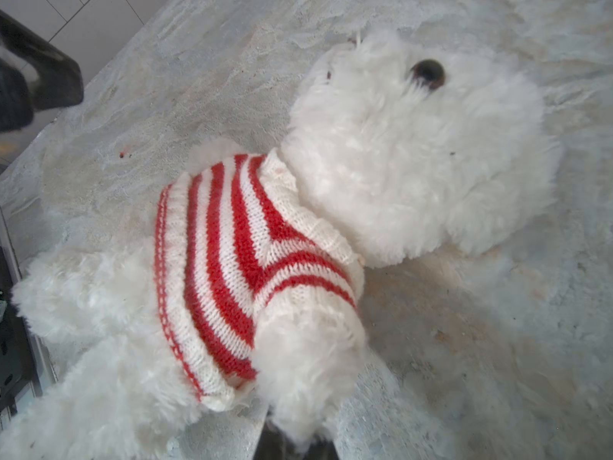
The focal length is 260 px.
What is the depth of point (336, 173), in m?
0.12
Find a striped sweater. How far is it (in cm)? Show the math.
Location: (242, 246)
Edge pixels: (162, 326), (308, 210)
Span in pixels = √((308 - 162)² + (326 - 210)²) = 186 px
Physical span ≈ 8.0 cm
Depth = focal length · physical span / span in pixels = 260 · 8.0 / 186 = 11.2 cm
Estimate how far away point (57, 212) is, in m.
0.33
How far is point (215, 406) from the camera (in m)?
0.12
